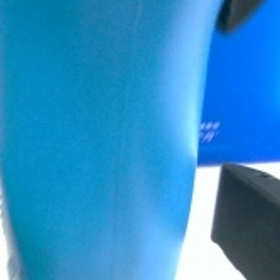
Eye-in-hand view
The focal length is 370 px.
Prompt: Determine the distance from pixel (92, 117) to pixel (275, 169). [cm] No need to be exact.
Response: 24 centimeters

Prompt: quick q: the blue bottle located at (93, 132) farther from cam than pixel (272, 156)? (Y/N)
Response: N

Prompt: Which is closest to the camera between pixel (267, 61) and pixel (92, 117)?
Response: Pixel (92, 117)

